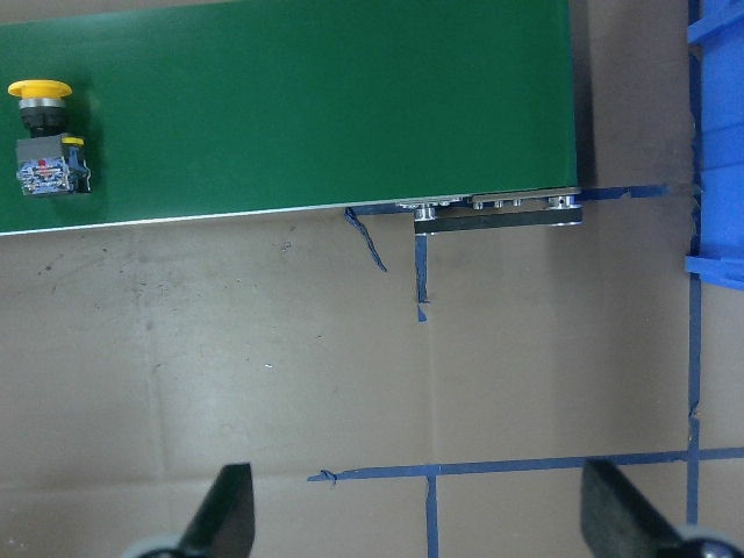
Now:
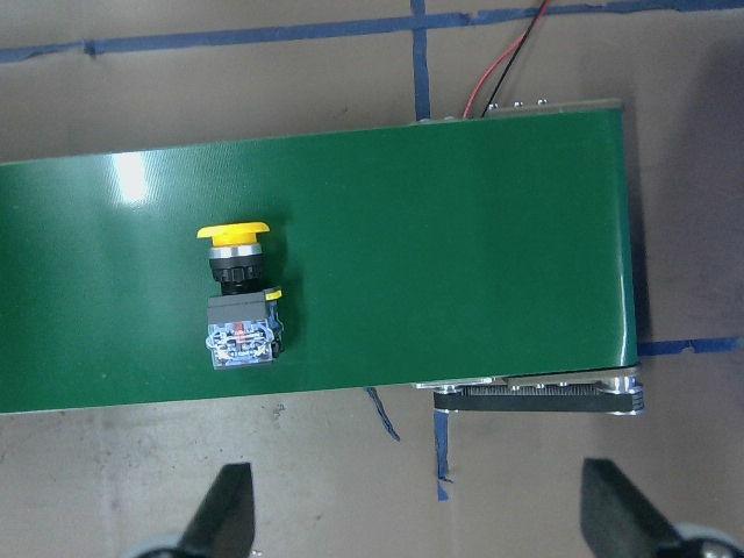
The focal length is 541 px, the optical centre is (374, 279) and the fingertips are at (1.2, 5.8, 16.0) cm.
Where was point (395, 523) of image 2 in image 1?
[383, 341]
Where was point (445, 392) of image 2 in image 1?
[424, 219]
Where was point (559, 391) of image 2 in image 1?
[514, 208]
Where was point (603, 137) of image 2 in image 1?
out of view
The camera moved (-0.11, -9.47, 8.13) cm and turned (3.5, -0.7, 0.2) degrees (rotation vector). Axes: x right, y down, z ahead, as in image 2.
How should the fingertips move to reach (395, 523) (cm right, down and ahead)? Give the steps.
Same point in image 1: (383, 341)
Lens distortion: small
Corrected for the turn = (383, 341) rotated by (-3.5, 0.7, -0.2) degrees = (390, 375)
Shift in y = 375 − 523 = -148 px
Pixels from centre = 375 − 279 = 96 px
Depth = (focal length × move down − pixels from centre × move ahead) ÷ shift = (541 × (-9.47) − 96 × 8.13) ÷ (-148) = (-5123.27 − 780.48) ÷ (-148) = -5903.75 ÷ (-148) = 39.9 cm
Right of the camera = (x − centre x) × depth ÷ focal length = (395 − 374) × 39.9 ÷ 541 = 1.5 cm
Down from the camera = (y − centre y) × depth ÷ focal length = (523 − 279) × 39.9 ÷ 541 = 18.0 cm
Offset = (right, down, depth) − fingertips = (1.5, 18.0, 39.9) − (1.2, 5.8, 16.0) = (0.3, 12.2, 23.9) cm
Would the fingertips close on that exact spot? no
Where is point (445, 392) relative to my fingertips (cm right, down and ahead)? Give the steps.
Same point in image 1: (424, 219)
Lens distortion: small
Corrected for the turn = (424, 219) rotated by (-3.5, 0.7, -0.2) degrees = (430, 252)
Shift in y = 252 − 392 = -140 px
Pixels from centre = 252 − 279 = -27 px
Depth = (focal length × move down − pixels from centre × move ahead) ÷ shift = (541 × (-9.47) − (-27) × 8.13) ÷ (-140) = (-5123.27 − (-219.51)) ÷ (-140) = -4903.76 ÷ (-140) = 35.0 cm
Right of the camera = (x − centre x) × depth ÷ focal length = (445 − 374) × 35.0 ÷ 541 = 4.6 cm
Down from the camera = (y − centre y) × depth ÷ focal length = (392 − 279) × 35.0 ÷ 541 = 7.3 cm
Offset = (right, down, depth) − fingertips = (4.6, 7.3, 35.0) − (1.2, 5.8, 16.0) = (3.4, 1.5, 19.0) cm
Would the fingertips close on that exact spot? no
